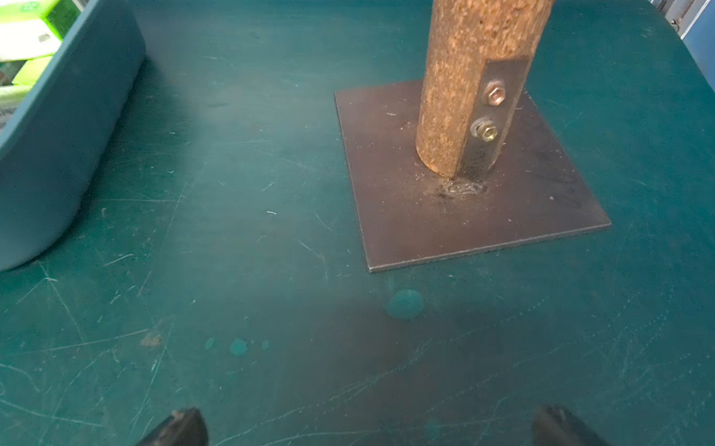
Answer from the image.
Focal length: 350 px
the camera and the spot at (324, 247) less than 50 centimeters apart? yep
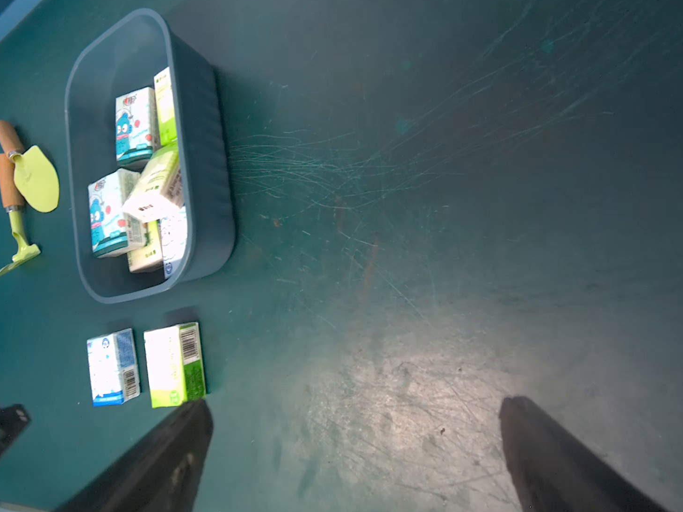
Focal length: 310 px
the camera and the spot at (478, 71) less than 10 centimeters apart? nope
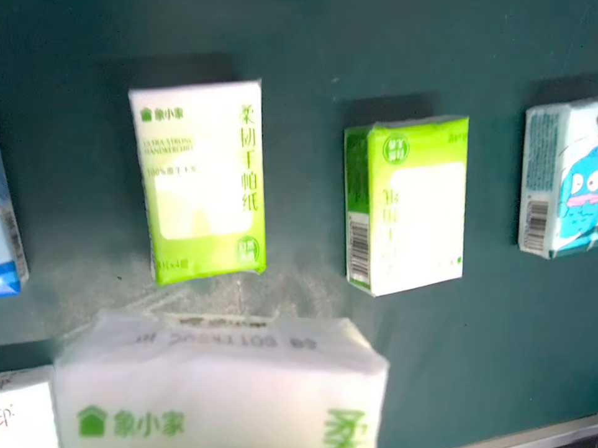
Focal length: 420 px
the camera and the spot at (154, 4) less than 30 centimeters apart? yep
